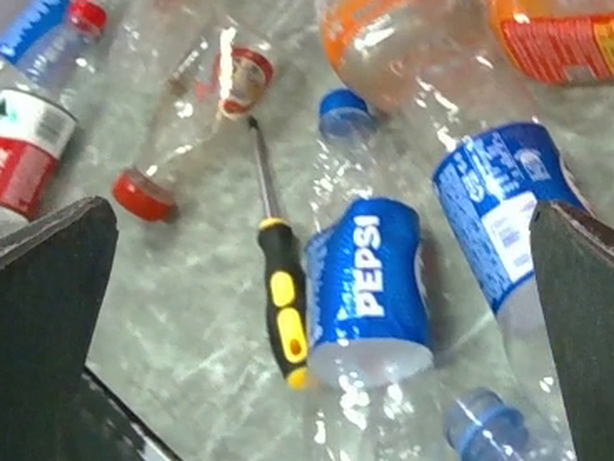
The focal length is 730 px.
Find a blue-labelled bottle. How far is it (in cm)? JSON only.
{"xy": [379, 460], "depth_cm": 32.9}
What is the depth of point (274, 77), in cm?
51.8
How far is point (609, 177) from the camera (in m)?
0.354
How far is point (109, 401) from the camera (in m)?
0.447
